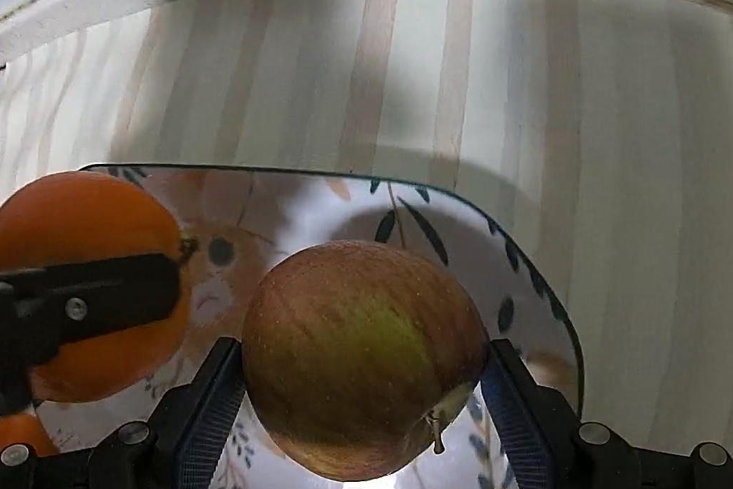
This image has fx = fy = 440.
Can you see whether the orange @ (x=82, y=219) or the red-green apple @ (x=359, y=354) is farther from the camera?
The orange sits farther back.

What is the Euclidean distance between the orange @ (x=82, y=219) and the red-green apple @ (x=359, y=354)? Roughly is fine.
It's about 11 centimeters.

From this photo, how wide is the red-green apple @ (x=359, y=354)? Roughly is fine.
Around 6 centimeters, I'd say.

